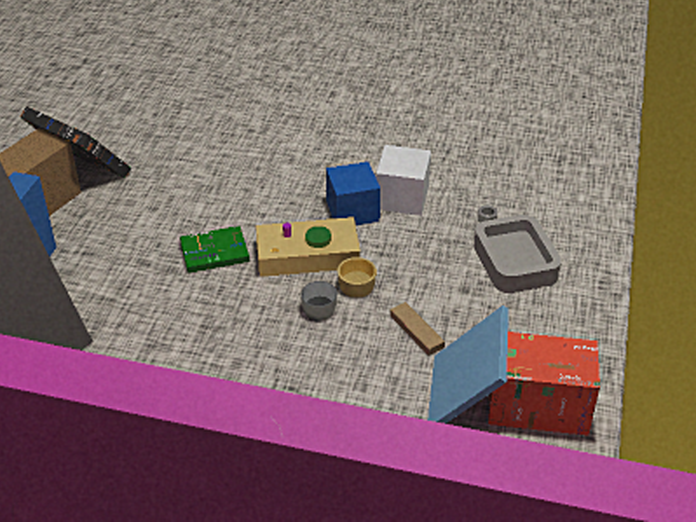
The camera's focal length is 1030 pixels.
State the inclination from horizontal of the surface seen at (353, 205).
90°.

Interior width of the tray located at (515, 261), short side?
5.0 cm.

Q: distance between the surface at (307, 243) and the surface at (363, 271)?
6.0 cm.

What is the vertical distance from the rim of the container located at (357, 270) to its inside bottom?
1.5 cm.

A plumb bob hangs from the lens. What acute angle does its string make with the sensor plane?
43°.

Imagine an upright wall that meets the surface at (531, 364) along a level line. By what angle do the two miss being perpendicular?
0°.

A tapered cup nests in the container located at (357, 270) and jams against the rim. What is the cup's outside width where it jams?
3.3 cm.

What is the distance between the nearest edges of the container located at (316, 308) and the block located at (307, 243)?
3.4 cm.

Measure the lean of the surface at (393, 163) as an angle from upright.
90°.

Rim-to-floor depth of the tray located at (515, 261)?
1.5 cm.

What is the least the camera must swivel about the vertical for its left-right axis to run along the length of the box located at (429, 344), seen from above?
56°.

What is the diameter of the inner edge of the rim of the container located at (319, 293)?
3.1 cm.

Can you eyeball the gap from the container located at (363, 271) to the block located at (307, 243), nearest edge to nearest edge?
0.5 cm.

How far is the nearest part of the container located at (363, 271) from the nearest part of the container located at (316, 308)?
1.2 cm.

